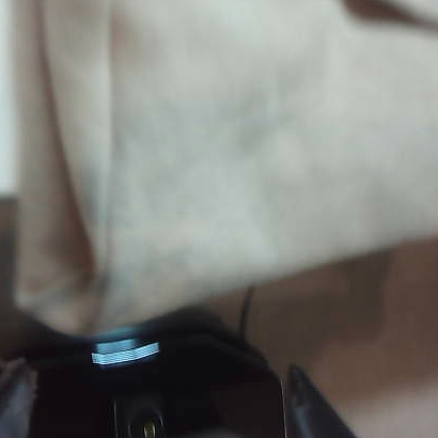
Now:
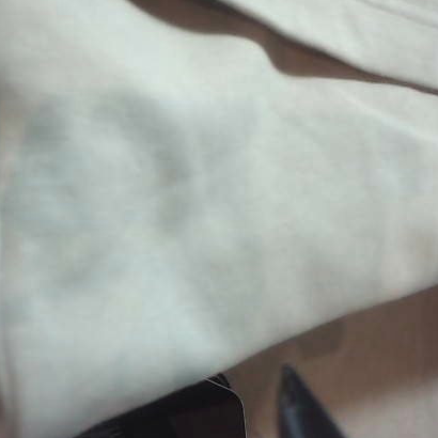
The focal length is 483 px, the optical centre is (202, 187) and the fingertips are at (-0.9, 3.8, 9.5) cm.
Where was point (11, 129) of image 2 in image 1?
[124, 51]
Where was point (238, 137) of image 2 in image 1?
[307, 78]
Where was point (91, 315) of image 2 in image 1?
[177, 211]
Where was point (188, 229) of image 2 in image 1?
[261, 151]
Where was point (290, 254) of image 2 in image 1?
[350, 183]
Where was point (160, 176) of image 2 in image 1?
[240, 104]
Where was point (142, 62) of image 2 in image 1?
[232, 6]
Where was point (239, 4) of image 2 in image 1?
out of view
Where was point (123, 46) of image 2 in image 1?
out of view
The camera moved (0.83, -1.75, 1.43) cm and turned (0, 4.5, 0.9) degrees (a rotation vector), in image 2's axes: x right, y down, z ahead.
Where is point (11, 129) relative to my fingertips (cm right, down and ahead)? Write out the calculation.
In image 1: (124, 51)
Lens distortion: small
With the camera's turn undone = (124, 51) rotated by (0, -4.5, -0.9) degrees = (82, 50)
Parallax in y = 50 - 129 = -79 px
Pixels from centre = 50 - 187 = -137 px
Depth = (focal length * move down - pixels from centre * move ahead) / parallax = (483 * (-1.75) - (-137) * 1.43) / (-79) = (-845.25 - (-195.91)) / (-79) = -649.34 / (-79) = 8.2 cm
Right of the camera = (x - centre x) * depth / focal length = (11 - 202) * 8.2 / 483 = -3.2 cm
Down from the camera = (y - centre y) * depth / focal length = (129 - 187) * 8.2 / 483 = -1.0 cm
Offset = (right, down, depth) - fingertips = (-3.2, -1.0, 8.2) - (-0.9, 3.8, 9.5) = (-2.3, -4.8, -1.3) cm
Would closing now pinch that exact spot? no
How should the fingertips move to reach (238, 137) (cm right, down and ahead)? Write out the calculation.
In image 1: (307, 78)
Lens distortion: small
With the camera's turn undone = (307, 78) rotated by (0, -4.5, -0.9) degrees = (266, 78)
Parallax in y = 78 - 137 = -59 px
Pixels from centre = 78 - 187 = -109 px
Depth = (focal length * move down - pixels from centre * move ahead) / parallax = (483 * (-1.75) - (-109) * 1.43) / (-59) = (-845.25 - (-155.87)) / (-59) = -689.38 / (-59) = 11.7 cm
Right of the camera = (x - centre x) * depth / focal length = (238 - 202) * 11.7 / 483 = 0.9 cm
Down from the camera = (y - centre y) * depth / focal length = (137 - 187) * 11.7 / 483 = -1.2 cm
Offset = (right, down, depth) - fingertips = (0.9, -1.2, 11.7) - (-0.9, 3.8, 9.5) = (1.8, -5.0, 2.2) cm
Would closing now pinch that exact spot? no
